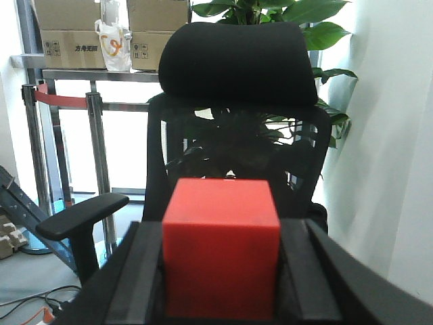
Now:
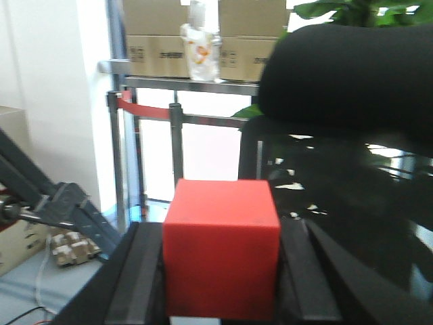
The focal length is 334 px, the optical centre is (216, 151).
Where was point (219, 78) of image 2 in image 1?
[133, 68]
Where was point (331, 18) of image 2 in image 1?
[223, 16]
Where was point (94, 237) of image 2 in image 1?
[23, 216]
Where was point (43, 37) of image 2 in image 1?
out of view
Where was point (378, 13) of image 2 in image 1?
[260, 13]
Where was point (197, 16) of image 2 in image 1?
[110, 13]
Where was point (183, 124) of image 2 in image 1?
[103, 112]
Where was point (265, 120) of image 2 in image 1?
[167, 98]
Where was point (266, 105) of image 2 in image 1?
[167, 85]
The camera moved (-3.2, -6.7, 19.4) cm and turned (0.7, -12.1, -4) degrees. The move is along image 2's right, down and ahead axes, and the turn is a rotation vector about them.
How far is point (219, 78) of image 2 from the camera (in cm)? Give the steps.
In image 1: (133, 68)
Lens distortion: small
Without the rotation = (133, 68) rotated by (-0.7, 12.1, 4) degrees = (211, 72)
Disparity in x = 211 − 219 = -8 px, too small to triangulate
Depth by eye ≈ 127.3 cm
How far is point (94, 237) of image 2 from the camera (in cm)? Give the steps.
In image 1: (23, 216)
Lens distortion: small
Without the rotation = (23, 216) rotated by (-0.7, 12.1, 4) degrees = (104, 204)
Disparity in y = 204 − 237 = -33 px
Pixels from centre = 204 − 151 = 53 px
Depth = (focal length × move down − pixels from centre × move ahead) / disparity = (334 × (-6.7) − 53 × 19.4) / (-33) = (-2237.8 − 1028.2) / (-33) = -3266 / (-33) = 99.0 cm
